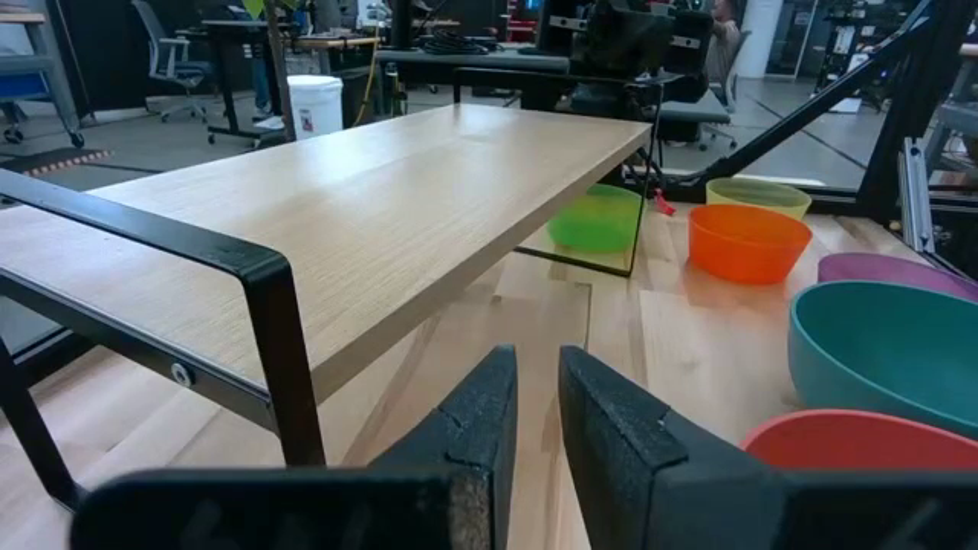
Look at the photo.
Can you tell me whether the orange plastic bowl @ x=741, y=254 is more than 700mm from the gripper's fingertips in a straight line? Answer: No.
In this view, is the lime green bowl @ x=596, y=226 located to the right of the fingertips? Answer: Yes.
